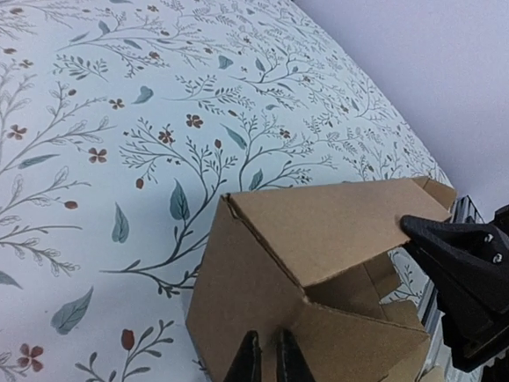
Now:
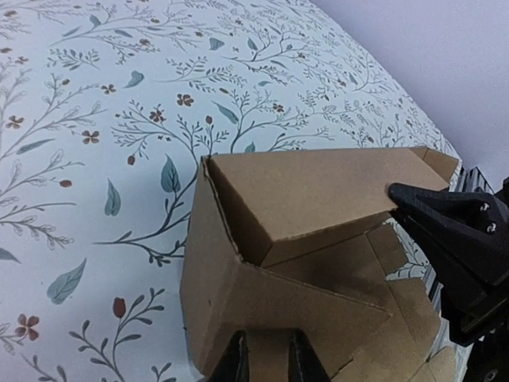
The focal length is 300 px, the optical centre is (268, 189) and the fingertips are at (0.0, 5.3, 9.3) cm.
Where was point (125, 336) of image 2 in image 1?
[134, 369]
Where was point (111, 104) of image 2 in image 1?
[119, 120]
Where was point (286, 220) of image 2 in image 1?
[311, 262]
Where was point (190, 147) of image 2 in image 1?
[199, 172]
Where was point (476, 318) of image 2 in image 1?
[479, 344]
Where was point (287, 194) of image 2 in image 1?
[308, 234]
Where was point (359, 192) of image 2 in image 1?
[373, 227]
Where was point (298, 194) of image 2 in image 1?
[319, 234]
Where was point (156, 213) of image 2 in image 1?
[165, 241]
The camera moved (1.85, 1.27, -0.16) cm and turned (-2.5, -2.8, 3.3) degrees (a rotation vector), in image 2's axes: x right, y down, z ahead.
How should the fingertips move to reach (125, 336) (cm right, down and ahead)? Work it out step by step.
Match in image 1: (134, 369)
Lens distortion: noticeable, but triangulation still works here
Without the rotation = (134, 369) rotated by (2.5, 2.8, -3.3) degrees = (164, 355)
Shift in x = 164 - 125 = 39 px
Pixels from centre = 164 - 268 = -104 px
Depth = (focal length * move right - pixels from centre * move ahead) / shift = (300 * 1.85 - (-104) * (-0.16)) / 39 = (555 - 16.64) / 39 = 538.36 / 39 = 13.8 cm
Right of the camera ≈ -7.9 cm
Down from the camera ≈ 8.1 cm
From the fingertips = (right, down, depth) - fingertips = (-7.9, 8.1, 13.8) - (0.0, 5.3, 9.3) = (-7.9, 2.8, 4.5) cm
Between the fingers? no
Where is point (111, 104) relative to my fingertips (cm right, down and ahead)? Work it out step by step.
Match in image 1: (119, 120)
Lens distortion: too large to triangulate
Depth by eye ≈ 20.9 cm
Right of the camera ≈ -12.5 cm
Down from the camera ≈ -6.7 cm
From the fingertips = (right, down, depth) - fingertips = (-12.5, -6.7, 20.9) - (0.0, 5.3, 9.3) = (-12.5, -12.0, 11.6) cm
Between the fingers? no
